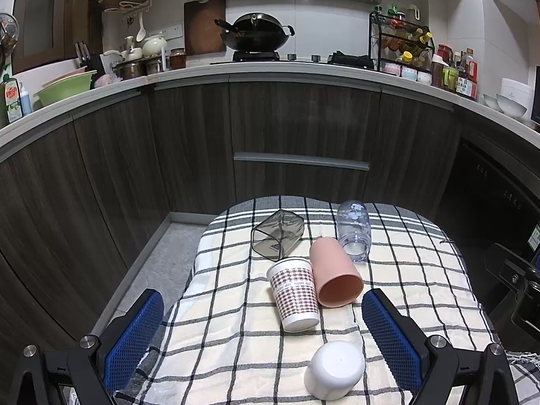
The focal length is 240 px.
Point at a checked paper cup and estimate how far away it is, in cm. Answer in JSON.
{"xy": [295, 294], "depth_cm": 31.4}
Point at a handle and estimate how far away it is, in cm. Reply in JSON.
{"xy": [301, 161], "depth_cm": 98.7}
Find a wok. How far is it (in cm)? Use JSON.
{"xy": [254, 32], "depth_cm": 80.6}
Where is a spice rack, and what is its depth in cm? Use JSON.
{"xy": [403, 44], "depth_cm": 87.2}
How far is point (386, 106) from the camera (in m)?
0.777
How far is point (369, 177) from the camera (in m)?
0.976
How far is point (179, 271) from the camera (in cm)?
105.3
